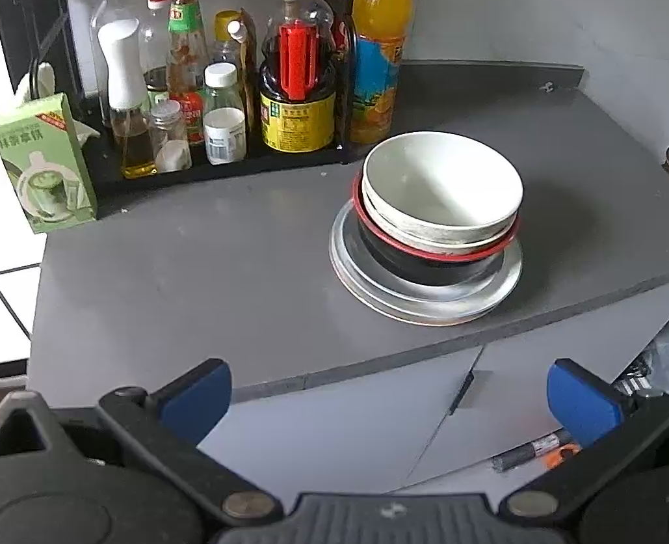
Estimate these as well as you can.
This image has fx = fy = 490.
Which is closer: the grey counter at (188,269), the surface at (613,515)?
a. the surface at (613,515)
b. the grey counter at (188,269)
a.
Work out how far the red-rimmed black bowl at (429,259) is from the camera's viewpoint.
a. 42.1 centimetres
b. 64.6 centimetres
a.
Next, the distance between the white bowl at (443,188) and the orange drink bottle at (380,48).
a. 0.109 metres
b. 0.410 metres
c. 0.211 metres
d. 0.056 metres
c.
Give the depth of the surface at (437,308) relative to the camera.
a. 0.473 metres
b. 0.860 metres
a.
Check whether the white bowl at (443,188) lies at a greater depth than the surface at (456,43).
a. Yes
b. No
b.
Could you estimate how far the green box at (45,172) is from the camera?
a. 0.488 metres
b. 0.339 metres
a.
